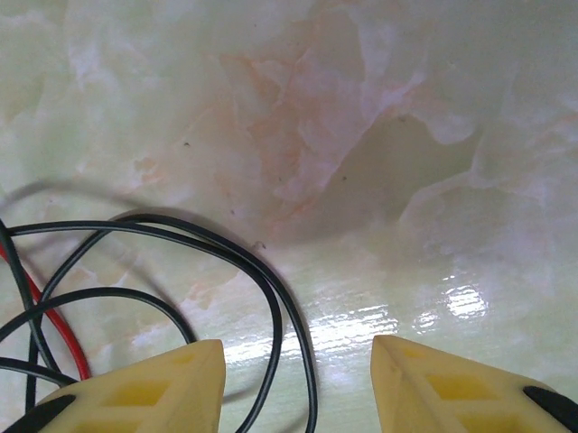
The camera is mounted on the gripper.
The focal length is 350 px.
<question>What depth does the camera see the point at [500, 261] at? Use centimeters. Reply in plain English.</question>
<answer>In this image, the depth of the point at [500, 261] is roughly 11.2 cm.</answer>
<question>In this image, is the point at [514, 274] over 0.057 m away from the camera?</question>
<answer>yes</answer>
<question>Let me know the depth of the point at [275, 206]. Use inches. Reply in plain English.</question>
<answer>Along the camera's viewing axis, the point at [275, 206] is 4.7 in out.</answer>
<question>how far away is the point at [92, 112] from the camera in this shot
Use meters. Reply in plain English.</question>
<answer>The camera sees the point at [92, 112] at a depth of 0.120 m.</answer>
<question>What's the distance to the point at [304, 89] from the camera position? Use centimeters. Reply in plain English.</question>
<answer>Measured from the camera, the point at [304, 89] is 10.9 cm away.</answer>
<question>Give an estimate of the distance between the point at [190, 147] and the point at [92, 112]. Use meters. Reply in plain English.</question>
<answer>The point at [92, 112] lies at a distance from the point at [190, 147] of about 0.037 m.</answer>
